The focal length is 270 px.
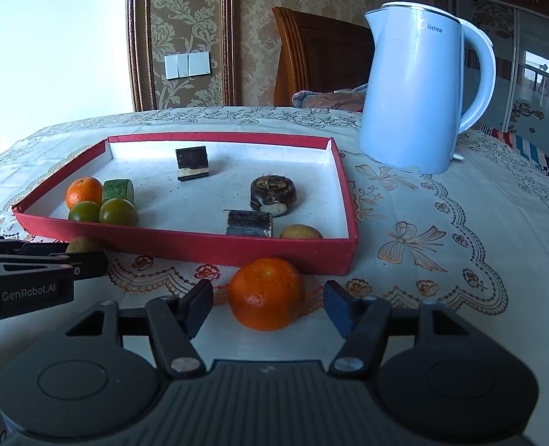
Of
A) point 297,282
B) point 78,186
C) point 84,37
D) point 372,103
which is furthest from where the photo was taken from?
point 84,37

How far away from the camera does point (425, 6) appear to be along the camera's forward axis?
0.759 ft

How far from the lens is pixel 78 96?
0.721 meters

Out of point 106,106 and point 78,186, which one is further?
point 106,106

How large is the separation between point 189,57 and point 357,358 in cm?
107.0

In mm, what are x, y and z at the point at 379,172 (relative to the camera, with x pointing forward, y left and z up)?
(327, -132, 63)

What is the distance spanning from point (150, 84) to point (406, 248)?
95.4 centimetres

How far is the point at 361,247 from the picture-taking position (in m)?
0.215

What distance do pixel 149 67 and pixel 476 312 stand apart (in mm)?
1042

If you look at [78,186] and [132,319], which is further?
[78,186]

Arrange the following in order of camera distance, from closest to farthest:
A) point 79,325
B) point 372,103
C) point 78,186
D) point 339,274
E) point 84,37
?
point 79,325 → point 339,274 → point 78,186 → point 372,103 → point 84,37

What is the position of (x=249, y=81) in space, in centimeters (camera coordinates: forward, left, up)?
(111.2, 10.7, 62.3)

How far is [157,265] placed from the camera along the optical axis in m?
0.192

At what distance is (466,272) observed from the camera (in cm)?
18.5

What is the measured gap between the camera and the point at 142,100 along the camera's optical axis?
2.712 ft

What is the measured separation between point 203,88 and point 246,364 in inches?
42.73

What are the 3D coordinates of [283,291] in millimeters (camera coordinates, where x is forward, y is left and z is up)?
(129, -4, -32)

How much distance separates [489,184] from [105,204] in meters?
0.484

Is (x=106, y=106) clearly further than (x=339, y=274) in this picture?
Yes

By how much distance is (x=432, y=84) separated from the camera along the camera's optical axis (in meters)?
0.283

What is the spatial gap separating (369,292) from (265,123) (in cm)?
38.3

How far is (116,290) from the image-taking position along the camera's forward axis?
17.1 centimetres

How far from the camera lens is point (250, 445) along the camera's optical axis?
35 millimetres
